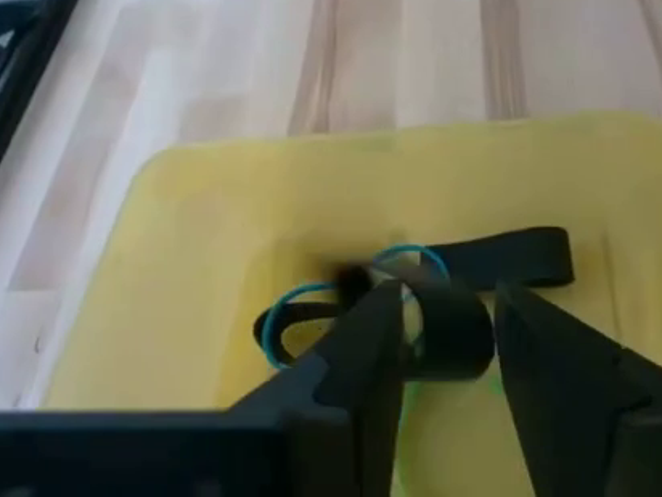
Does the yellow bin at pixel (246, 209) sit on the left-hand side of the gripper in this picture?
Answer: Yes.
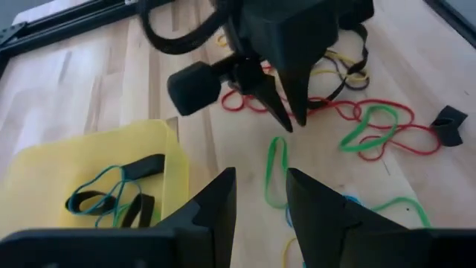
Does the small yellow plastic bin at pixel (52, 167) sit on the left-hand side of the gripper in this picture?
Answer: Yes.
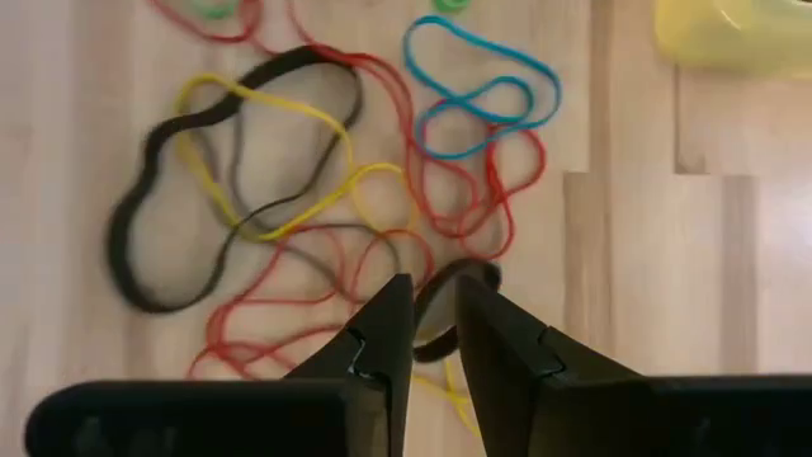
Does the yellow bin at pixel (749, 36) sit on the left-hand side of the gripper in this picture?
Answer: No.
